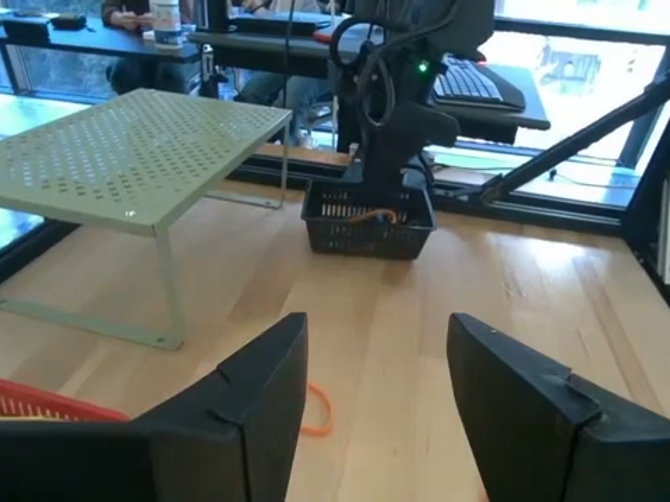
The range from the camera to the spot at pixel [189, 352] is 40.2 cm.
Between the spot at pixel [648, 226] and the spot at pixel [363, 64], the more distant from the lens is the spot at pixel [648, 226].
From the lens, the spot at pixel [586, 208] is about 66.3 cm away.
